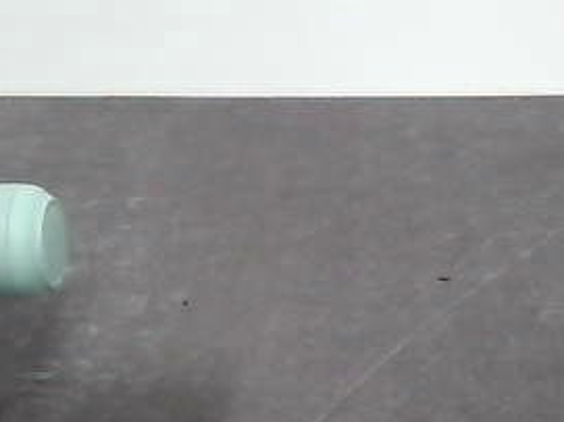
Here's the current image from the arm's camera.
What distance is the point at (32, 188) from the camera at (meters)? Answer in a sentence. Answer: Along the camera's viewing axis, the point at (32, 188) is 0.252 meters out.
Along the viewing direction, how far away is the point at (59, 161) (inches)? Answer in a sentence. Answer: The point at (59, 161) is at a depth of 24.1 inches.
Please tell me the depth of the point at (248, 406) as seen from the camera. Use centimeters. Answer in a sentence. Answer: From the lens, the point at (248, 406) is about 36.9 centimeters away.
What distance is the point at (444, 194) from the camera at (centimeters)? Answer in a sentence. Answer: In camera coordinates, the point at (444, 194) has a depth of 56.1 centimeters.
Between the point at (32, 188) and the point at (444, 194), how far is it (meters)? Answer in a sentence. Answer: As the crow flies, the point at (444, 194) to the point at (32, 188) is 0.349 meters.
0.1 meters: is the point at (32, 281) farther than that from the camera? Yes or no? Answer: yes
